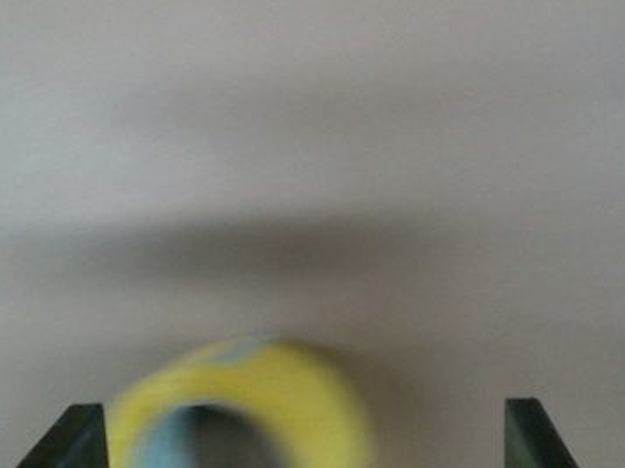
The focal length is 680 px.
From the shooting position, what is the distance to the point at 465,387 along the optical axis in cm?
30.7

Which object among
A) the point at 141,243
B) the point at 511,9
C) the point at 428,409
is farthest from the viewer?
the point at 141,243

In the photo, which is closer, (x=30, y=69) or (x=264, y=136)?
(x=264, y=136)

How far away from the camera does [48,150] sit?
1.166 feet

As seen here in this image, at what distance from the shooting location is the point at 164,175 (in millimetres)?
338

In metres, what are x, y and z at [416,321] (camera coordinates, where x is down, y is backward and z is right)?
(0.039, -0.310, 0.047)

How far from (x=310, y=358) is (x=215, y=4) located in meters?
0.174

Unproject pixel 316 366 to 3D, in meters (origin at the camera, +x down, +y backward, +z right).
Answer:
(0.061, -0.322, 0.002)

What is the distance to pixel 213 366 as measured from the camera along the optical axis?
28.6cm

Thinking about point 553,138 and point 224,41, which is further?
point 224,41

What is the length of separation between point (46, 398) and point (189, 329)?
88mm

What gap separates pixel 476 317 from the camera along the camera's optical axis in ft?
0.993

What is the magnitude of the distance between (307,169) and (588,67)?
0.438ft

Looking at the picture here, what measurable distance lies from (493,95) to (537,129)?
24 mm

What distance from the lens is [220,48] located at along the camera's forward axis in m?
0.325

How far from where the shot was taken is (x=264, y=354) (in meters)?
0.310

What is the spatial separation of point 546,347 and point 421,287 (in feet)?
0.195

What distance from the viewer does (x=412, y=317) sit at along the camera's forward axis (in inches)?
12.22

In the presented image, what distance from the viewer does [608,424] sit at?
0.958 ft

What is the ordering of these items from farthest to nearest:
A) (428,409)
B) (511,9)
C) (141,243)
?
(141,243) > (428,409) > (511,9)

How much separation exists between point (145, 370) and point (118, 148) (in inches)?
4.35

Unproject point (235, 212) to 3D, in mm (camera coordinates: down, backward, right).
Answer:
(-11, -330, -37)

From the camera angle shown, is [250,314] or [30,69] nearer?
[250,314]
